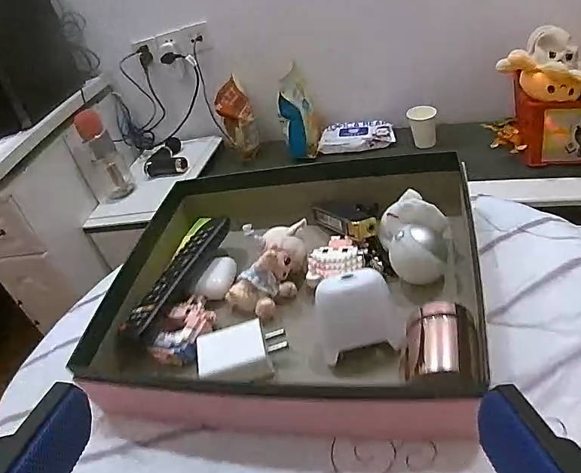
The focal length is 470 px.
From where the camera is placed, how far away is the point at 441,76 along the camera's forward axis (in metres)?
1.11

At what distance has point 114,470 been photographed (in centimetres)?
28.4

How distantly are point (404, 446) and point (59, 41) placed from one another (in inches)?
52.99

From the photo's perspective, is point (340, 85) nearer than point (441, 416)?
No

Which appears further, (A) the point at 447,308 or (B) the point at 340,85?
(B) the point at 340,85

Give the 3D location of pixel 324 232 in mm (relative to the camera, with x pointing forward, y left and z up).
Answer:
(432, -31, 4)

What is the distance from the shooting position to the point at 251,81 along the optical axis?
1246 millimetres

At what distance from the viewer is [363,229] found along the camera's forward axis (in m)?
0.38

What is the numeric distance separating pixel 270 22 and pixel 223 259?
0.93 metres

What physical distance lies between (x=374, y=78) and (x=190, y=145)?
22.72 inches

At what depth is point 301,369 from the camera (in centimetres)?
31.7

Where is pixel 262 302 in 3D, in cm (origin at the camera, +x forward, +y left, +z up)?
(35.3, 2.1, -5.0)

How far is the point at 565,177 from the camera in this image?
0.89 metres

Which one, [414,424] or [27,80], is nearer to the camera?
[414,424]

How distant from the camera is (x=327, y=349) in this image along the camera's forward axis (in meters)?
0.31

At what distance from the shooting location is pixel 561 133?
878mm

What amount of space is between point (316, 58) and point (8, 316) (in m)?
1.59
